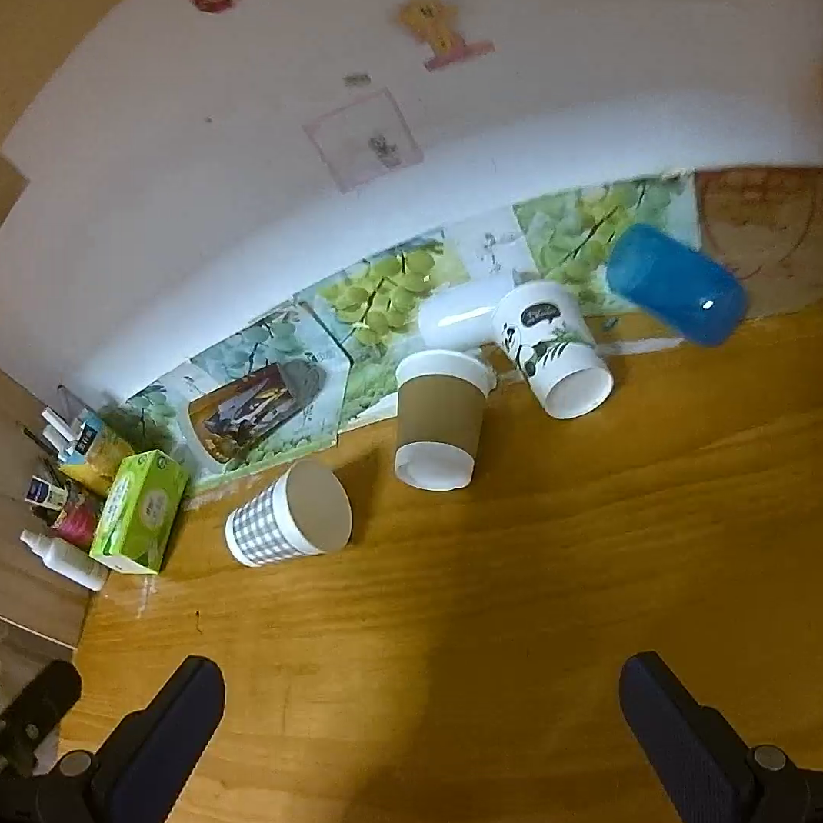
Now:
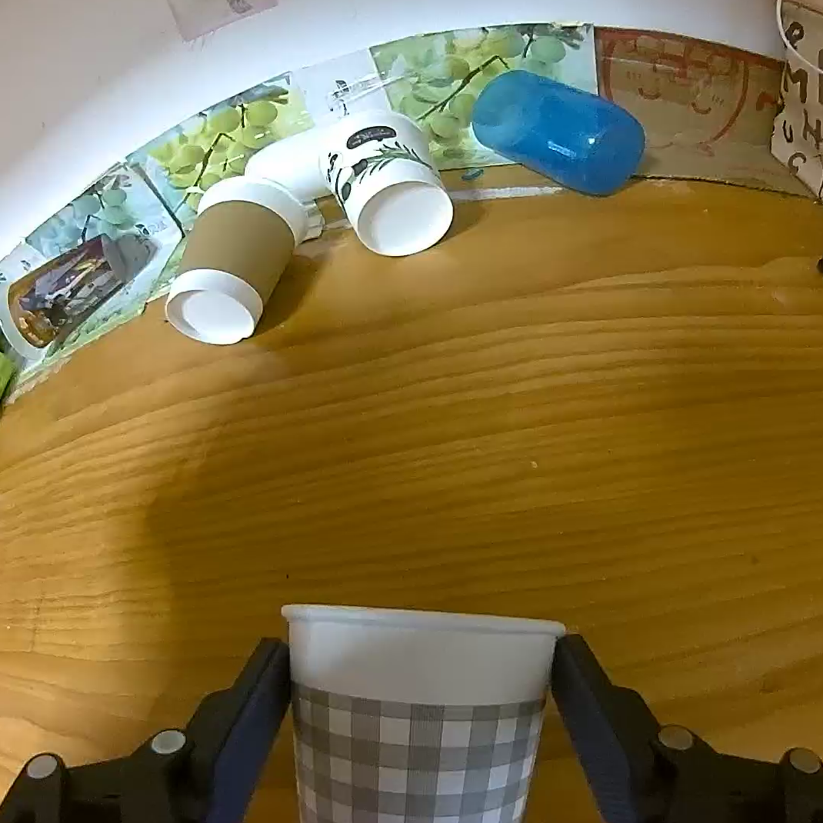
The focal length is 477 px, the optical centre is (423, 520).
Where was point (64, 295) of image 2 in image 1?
[250, 421]
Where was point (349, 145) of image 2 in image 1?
[524, 322]
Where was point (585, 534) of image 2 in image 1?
[725, 636]
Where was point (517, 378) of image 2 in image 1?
[677, 528]
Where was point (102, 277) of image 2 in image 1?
[284, 404]
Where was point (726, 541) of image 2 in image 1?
[808, 632]
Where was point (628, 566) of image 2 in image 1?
[750, 654]
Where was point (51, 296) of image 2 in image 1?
[237, 421]
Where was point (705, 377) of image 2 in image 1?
[797, 514]
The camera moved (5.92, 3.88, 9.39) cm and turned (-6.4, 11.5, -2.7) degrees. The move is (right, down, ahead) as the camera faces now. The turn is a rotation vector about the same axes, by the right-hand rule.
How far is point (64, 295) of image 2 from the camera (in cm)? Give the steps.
In image 1: (250, 421)
Lens distortion: too large to triangulate
Estimated depth ~ 28.2 cm
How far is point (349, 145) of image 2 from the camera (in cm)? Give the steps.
In image 1: (524, 322)
Lens distortion: too large to triangulate
Estimated depth ~ 20.0 cm
